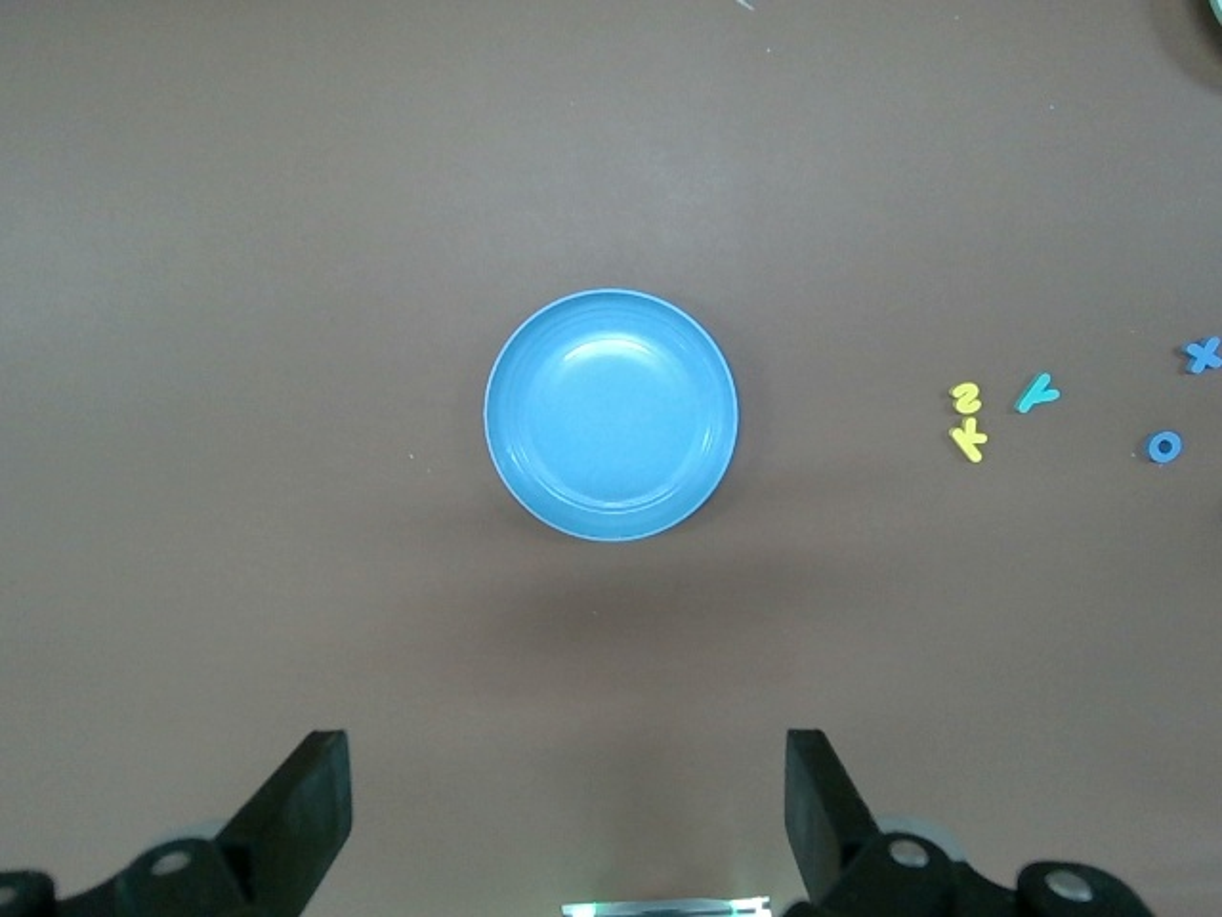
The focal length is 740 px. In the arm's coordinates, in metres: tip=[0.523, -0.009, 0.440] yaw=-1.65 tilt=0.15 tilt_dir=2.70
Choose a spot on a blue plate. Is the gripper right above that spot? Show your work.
Blue plate: at (613, 402)
Going straight down, the gripper lands at: (632, 421)
Gap right in the image ≈ -0.014 m
Gap up in the image ≈ 0.016 m
Image right, in the arm's axes = (cos(yaw), sin(yaw)) = (cos(-1.65), sin(-1.65)) = (-0.079, -0.997)
Image up, in the arm's axes = (-sin(yaw), cos(yaw)) = (0.997, -0.079)
Move = gap right × image right + gap up × image up = -0.014 × (-0.079, -0.997) + 0.016 × (0.997, -0.079) = (0.017, 0.013) m
Goal = tip + move = (0.523, -0.009) + (0.017, 0.013) = (0.540, 0.004) m
Distance to move = √(0.017² + 0.013²) = 0.021 m
Lined up (within 0.02 m)? 0.021 ≥ 0.02, so no
